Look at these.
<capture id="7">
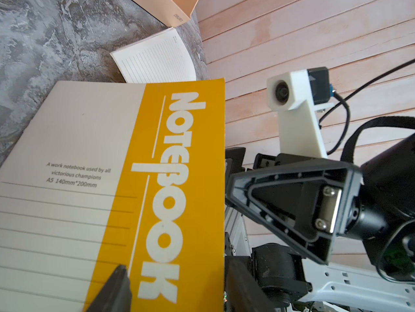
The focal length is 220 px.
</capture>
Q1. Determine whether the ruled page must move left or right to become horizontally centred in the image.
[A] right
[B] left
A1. [A]

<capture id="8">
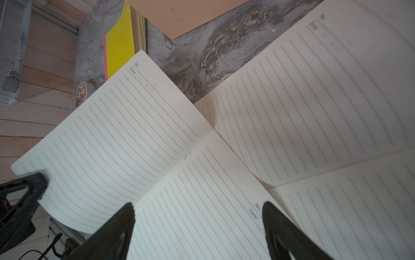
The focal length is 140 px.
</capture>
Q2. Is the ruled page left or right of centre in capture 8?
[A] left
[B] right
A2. [B]

